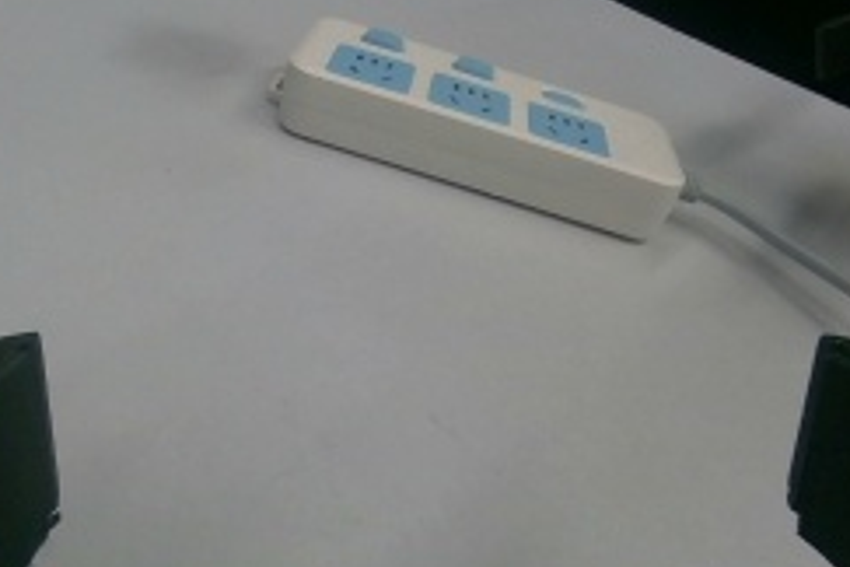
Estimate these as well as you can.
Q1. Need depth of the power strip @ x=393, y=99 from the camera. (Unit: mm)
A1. 296 millimetres from the camera.

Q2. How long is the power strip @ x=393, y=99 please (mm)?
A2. About 163 millimetres.

